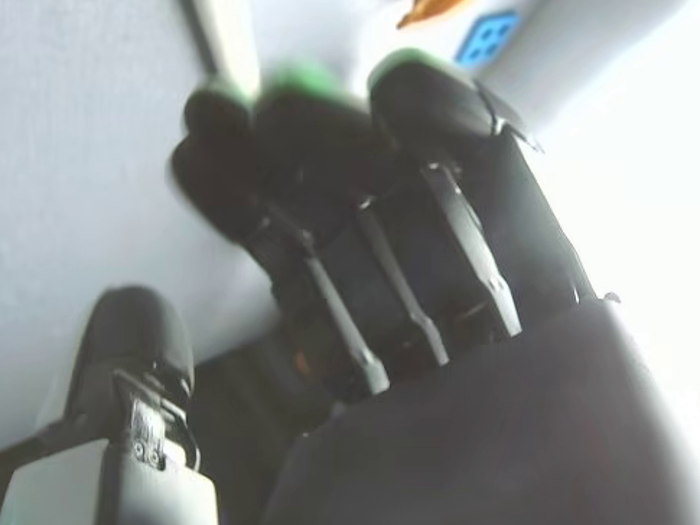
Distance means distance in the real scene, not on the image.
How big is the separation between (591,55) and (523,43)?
63mm

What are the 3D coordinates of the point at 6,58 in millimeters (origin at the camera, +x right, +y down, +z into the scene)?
(-142, -84, 204)

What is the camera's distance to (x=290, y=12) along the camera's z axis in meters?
0.26

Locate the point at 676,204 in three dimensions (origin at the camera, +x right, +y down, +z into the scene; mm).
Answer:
(324, -59, 451)

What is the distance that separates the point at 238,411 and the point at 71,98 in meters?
0.66

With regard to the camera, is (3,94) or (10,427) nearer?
(3,94)

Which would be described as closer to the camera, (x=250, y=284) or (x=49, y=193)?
(x=49, y=193)

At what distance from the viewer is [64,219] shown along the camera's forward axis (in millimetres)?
313

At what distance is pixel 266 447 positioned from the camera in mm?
785

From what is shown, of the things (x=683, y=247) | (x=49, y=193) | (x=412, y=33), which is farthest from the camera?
(x=683, y=247)

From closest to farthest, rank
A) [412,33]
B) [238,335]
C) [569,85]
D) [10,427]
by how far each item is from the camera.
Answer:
[412,33] < [569,85] < [10,427] < [238,335]

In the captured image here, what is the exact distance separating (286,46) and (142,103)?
8.7 cm

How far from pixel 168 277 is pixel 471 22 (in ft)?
1.16

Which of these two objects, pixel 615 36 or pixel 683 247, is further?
pixel 683 247

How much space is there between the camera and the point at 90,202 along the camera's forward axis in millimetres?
313

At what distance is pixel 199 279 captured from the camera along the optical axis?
522 millimetres

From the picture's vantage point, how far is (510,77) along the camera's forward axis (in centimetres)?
44.4

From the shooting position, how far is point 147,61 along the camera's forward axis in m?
0.24

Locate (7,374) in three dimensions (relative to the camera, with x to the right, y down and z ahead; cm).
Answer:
(-32.6, 10.7, 45.6)

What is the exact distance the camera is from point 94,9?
0.21 meters

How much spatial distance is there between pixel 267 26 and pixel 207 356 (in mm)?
676

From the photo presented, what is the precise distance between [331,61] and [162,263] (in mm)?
241

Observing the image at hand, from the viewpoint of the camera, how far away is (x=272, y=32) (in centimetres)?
26.8
